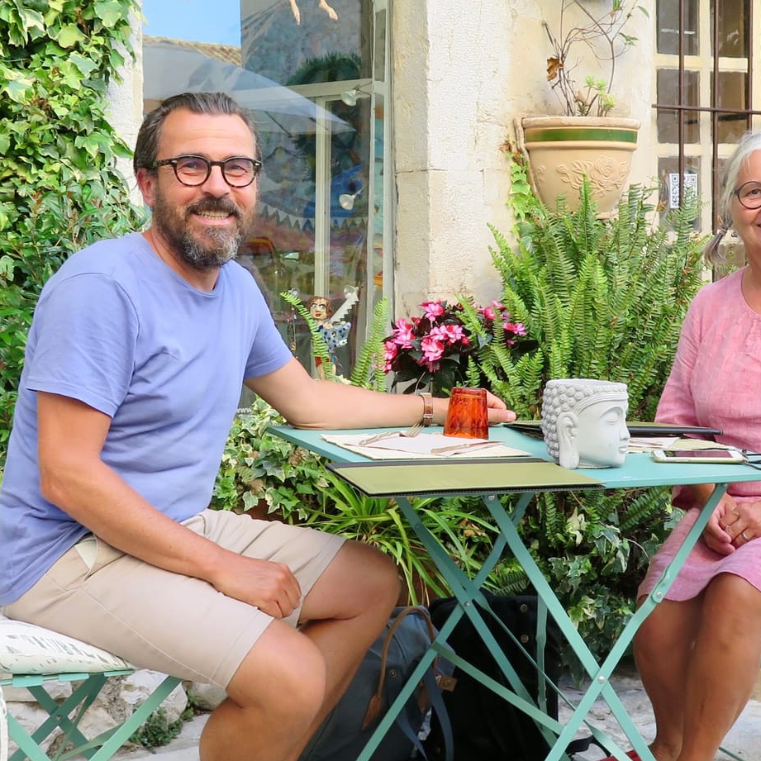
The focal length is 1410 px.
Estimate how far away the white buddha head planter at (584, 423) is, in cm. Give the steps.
Endpoints: (584, 378), (584, 467)
Real size ≈ 16.8 cm
Apparent size = 467 − 378 = 89 px
Distance from the camera = focal length × real size ÷ apparent size = 1410 × 16.8 ÷ 89 = 266.2 cm
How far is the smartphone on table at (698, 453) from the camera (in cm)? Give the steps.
Endpoints: (653, 453), (744, 455)
Real size ≈ 18.5 cm
Apparent size = √((744 − 653)² + (455 − 453)²) = 91 px
Distance from the camera = focal length × real size ÷ apparent size = 1410 × 18.5 ÷ 91 = 286.6 cm
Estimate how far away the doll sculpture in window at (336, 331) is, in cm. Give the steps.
Endpoints: (322, 295), (322, 376)
Real size ≈ 28.5 cm
Apparent size = 376 − 295 = 81 px
Distance from the camera = focal length × real size ÷ apparent size = 1410 × 28.5 ÷ 81 = 496.1 cm
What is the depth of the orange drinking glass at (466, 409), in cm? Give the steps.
Endpoints: (466, 387), (466, 438)
Real size ≈ 10.8 cm
Apparent size = 438 − 387 = 51 px
Distance from the camera = focal length × real size ÷ apparent size = 1410 × 10.8 ÷ 51 = 298.6 cm
